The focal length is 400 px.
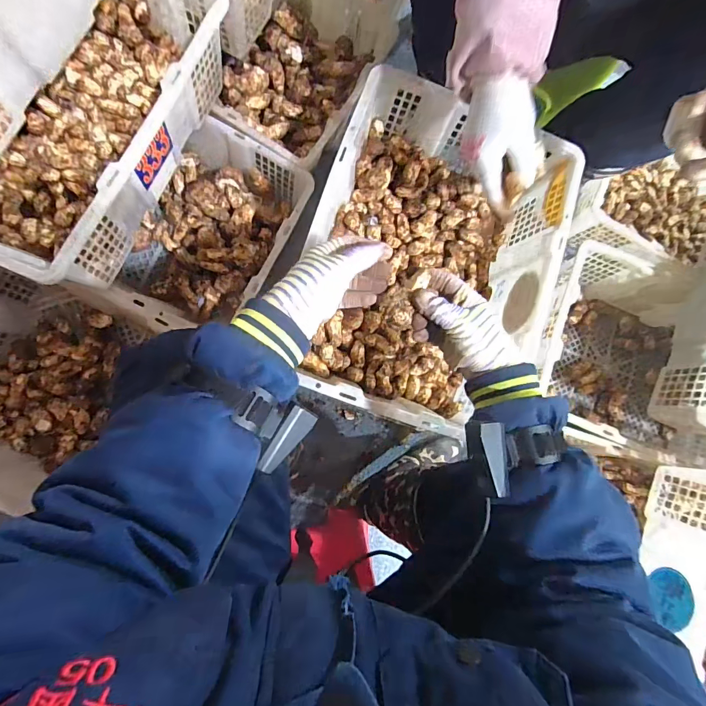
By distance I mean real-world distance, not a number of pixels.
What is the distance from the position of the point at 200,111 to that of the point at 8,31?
0.889 feet

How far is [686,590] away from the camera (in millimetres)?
627

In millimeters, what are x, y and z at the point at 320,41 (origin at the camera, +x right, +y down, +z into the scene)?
(-67, -652, 840)

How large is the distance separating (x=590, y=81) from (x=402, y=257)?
60.8 centimetres

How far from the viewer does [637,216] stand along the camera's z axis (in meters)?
0.962

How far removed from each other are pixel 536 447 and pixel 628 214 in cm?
87.8

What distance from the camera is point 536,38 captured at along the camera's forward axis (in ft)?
1.379

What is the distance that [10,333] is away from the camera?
79.0 cm

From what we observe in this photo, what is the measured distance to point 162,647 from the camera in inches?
7.56

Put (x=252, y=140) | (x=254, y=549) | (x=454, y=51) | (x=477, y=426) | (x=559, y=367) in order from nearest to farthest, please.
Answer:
(x=477, y=426), (x=254, y=549), (x=454, y=51), (x=252, y=140), (x=559, y=367)

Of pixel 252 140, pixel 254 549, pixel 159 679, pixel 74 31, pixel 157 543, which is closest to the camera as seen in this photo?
pixel 159 679

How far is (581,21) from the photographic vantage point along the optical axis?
60.9cm

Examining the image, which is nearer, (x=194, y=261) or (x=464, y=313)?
(x=464, y=313)

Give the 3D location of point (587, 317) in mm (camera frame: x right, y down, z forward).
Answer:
(543, -83, 931)

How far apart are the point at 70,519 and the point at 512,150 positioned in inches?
21.80

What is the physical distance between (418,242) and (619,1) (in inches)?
16.81

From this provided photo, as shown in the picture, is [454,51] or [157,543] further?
[454,51]

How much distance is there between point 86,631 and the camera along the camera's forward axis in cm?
19.3

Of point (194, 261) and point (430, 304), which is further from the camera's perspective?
point (194, 261)

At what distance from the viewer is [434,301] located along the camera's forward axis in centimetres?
41.8

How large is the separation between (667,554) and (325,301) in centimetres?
75.6

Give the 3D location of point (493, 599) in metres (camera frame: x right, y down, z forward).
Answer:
(0.122, 0.216, 0.350)

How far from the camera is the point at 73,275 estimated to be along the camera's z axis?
530mm
